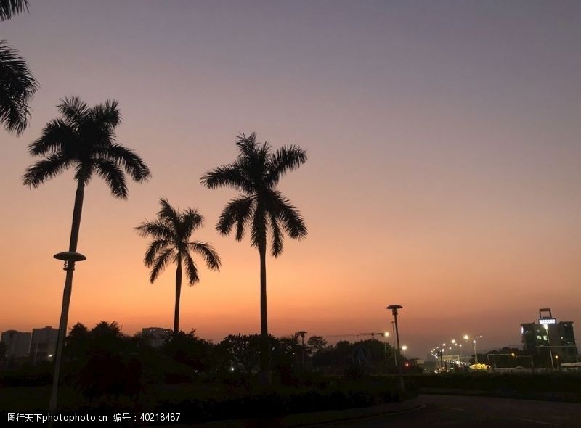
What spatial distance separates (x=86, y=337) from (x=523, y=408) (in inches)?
1133

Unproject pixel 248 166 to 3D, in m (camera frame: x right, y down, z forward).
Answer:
(-2.94, -3.29, 30.83)

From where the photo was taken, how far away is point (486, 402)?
30.6m

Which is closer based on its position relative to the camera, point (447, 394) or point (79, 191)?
point (79, 191)

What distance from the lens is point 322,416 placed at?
1914 cm

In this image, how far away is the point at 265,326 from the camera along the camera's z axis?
27.9m

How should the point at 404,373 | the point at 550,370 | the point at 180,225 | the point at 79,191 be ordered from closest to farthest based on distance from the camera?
the point at 79,191
the point at 180,225
the point at 550,370
the point at 404,373

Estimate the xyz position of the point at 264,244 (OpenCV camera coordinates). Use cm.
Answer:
(-172, 206, 2969)

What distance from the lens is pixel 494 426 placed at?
1786 centimetres

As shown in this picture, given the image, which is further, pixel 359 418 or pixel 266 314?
pixel 266 314

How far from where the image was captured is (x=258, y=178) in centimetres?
3062

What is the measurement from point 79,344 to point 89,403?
16.6 metres

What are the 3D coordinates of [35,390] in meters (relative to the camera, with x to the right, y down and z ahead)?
(-15.82, 10.99, 27.70)

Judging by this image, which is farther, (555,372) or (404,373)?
(404,373)

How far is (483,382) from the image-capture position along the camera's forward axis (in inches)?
1657

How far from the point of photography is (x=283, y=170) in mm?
31219

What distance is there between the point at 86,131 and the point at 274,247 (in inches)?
540

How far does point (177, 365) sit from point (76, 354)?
22.9 ft

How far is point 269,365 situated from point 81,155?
16652mm

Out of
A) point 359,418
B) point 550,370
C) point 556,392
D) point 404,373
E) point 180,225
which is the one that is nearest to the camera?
point 359,418

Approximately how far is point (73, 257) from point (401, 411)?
1776cm

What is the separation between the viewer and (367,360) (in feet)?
69.2

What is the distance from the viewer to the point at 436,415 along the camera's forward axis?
22.2 m
